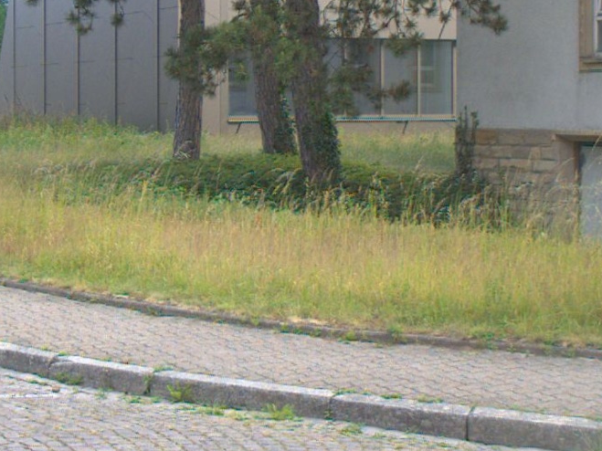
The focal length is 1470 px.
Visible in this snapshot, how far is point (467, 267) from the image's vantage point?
10.7 meters

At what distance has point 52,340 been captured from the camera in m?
10.2

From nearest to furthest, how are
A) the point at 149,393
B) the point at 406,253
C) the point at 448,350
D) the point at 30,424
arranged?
the point at 30,424 → the point at 149,393 → the point at 448,350 → the point at 406,253

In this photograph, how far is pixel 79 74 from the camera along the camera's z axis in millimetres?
44153

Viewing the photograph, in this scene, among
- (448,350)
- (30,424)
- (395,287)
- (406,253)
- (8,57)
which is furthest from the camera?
(8,57)

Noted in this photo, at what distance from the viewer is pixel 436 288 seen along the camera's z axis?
10775mm

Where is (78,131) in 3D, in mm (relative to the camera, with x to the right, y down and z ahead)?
(-5655, -2264, 37090)

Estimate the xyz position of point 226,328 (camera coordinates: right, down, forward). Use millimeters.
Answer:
(-536, 693, 10564)

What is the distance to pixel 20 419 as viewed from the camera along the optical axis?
784cm

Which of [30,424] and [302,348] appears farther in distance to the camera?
[302,348]

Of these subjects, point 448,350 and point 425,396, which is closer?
point 425,396

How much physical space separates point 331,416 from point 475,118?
65.9 feet

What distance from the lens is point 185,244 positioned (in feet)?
41.0

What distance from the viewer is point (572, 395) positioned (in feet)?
27.7

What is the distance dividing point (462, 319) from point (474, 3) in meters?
13.2

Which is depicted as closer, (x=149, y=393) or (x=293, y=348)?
(x=149, y=393)

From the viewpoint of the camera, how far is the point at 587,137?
25989mm

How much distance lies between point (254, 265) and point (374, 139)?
24.9 meters

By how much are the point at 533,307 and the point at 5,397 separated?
3706 mm

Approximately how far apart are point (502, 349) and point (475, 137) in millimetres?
18667

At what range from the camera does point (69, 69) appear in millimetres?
44843

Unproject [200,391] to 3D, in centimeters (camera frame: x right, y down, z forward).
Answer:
(-61, 95, 896)

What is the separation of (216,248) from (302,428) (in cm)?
447
